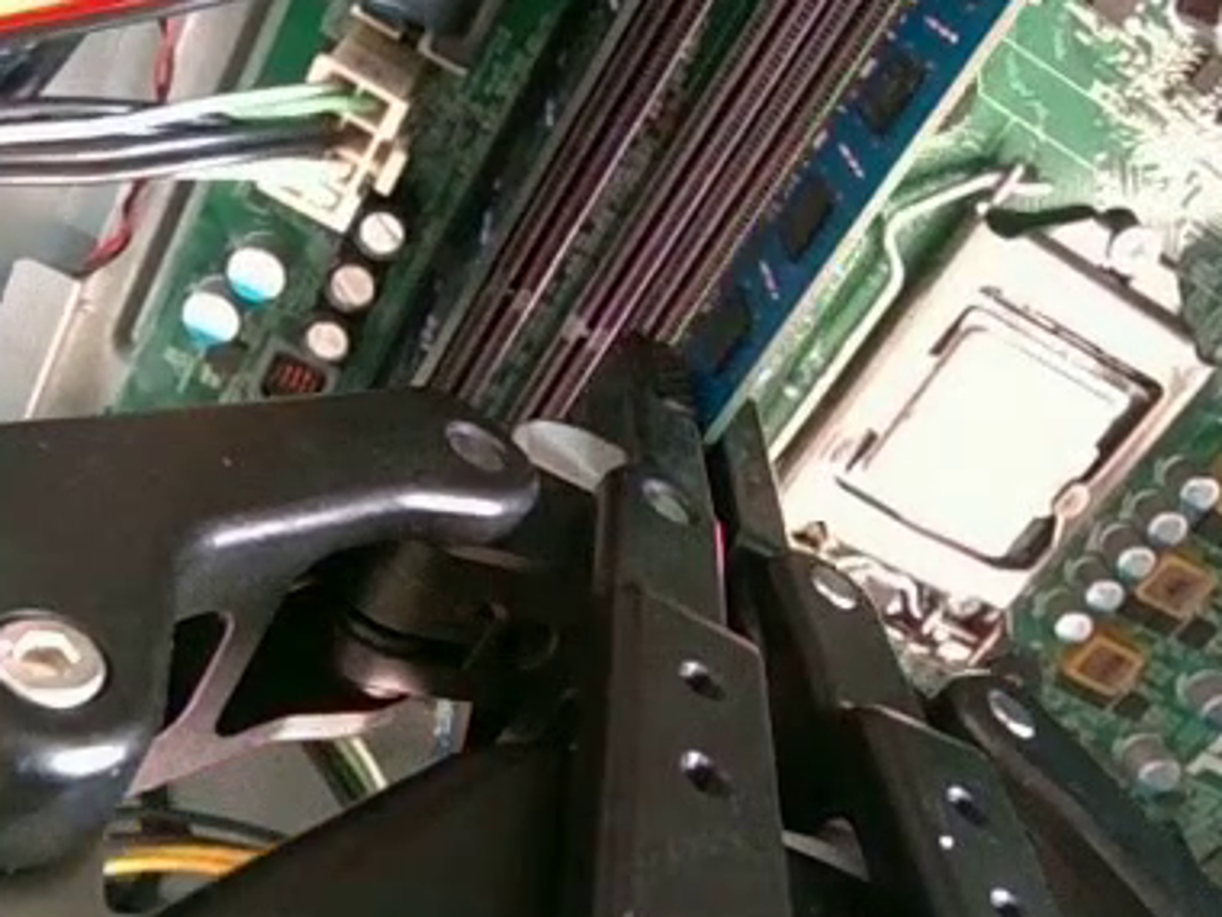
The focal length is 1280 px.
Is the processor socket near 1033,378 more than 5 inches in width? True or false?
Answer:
False.
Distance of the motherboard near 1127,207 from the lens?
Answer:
The motherboard near 1127,207 sits about 7 inches away.
